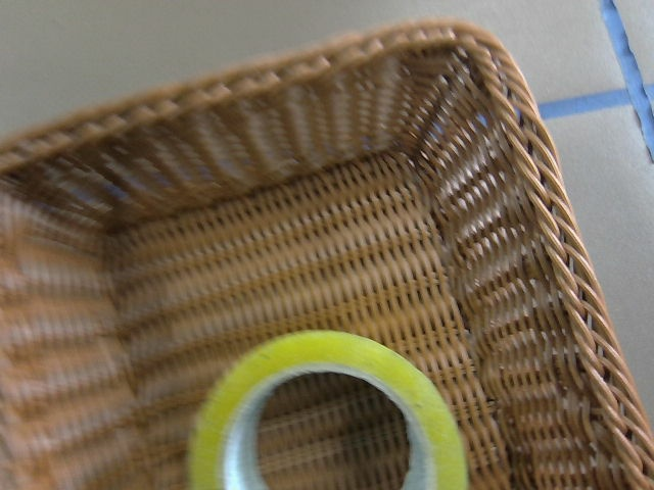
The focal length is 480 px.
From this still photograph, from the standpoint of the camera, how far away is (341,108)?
220mm

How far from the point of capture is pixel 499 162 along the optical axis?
20.2cm

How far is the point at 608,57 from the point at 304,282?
0.215 meters

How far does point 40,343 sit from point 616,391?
0.234m

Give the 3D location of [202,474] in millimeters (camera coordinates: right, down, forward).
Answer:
(-53, 96, 202)

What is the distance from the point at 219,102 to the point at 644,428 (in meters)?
0.209

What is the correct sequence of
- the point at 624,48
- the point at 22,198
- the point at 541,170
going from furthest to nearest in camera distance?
the point at 624,48
the point at 22,198
the point at 541,170

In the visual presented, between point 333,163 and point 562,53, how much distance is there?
0.149 m

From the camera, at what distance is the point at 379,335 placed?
0.785ft

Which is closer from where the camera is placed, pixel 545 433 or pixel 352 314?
pixel 545 433

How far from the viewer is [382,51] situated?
198 millimetres

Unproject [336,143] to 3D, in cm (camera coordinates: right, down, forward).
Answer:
(0.5, -5.3, 23.9)

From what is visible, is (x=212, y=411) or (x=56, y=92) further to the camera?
(x=56, y=92)

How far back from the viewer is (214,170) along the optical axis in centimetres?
23.5

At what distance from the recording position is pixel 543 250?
188 millimetres

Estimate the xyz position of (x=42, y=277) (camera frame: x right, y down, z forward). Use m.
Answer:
(-0.130, 0.013, 0.216)

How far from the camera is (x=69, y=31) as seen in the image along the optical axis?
0.935ft

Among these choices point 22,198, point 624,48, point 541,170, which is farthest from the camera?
point 624,48

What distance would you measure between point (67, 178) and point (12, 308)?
6.1 centimetres

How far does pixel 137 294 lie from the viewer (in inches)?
9.66

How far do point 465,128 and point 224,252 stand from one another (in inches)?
5.26

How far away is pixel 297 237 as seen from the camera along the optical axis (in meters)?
0.248

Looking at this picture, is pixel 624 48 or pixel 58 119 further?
pixel 624 48
